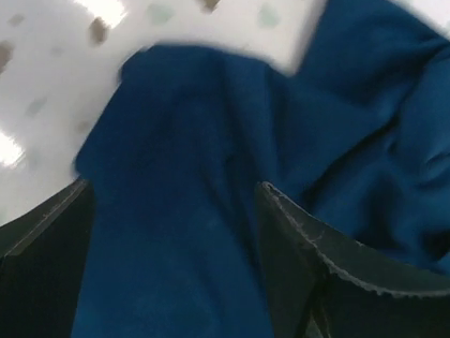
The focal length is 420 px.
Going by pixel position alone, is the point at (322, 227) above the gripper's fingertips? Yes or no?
no
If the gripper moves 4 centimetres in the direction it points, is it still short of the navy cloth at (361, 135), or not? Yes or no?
yes
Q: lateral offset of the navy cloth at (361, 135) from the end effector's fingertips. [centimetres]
10.1 centimetres right
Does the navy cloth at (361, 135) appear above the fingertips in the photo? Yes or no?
yes
